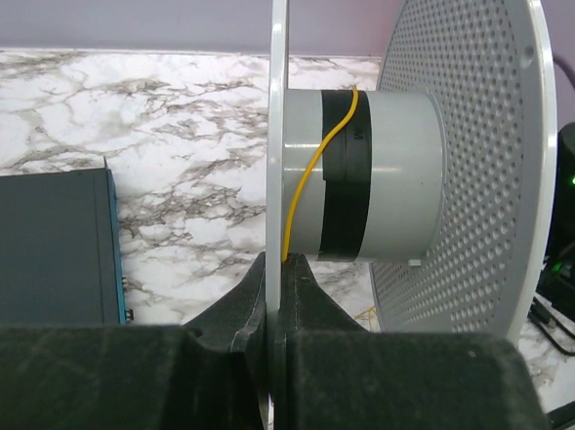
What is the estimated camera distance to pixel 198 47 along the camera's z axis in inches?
27.37

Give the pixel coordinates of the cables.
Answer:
(307,173)

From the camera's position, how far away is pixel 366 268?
1.866ft

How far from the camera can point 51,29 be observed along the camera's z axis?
0.599m

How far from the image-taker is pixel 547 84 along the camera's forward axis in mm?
88

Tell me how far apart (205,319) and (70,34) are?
2.279 feet

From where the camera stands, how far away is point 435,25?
5.75 inches

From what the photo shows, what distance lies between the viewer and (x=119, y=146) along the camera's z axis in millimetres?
563

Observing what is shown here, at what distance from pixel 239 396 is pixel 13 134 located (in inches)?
24.33

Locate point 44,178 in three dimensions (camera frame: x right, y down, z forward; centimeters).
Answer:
(-29.3, -4.4, 46.7)

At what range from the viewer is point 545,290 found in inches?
11.98

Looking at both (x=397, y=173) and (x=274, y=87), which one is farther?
(x=397, y=173)

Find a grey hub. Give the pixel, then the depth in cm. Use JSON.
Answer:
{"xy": [381, 176], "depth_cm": 14.3}

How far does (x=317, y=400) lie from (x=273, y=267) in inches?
2.55

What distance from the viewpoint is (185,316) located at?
475 mm

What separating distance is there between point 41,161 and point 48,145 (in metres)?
0.027

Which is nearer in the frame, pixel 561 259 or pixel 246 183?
pixel 561 259

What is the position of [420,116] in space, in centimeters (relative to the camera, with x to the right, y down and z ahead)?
(5.2, -3.8, 14.6)

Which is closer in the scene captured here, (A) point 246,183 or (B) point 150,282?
(B) point 150,282
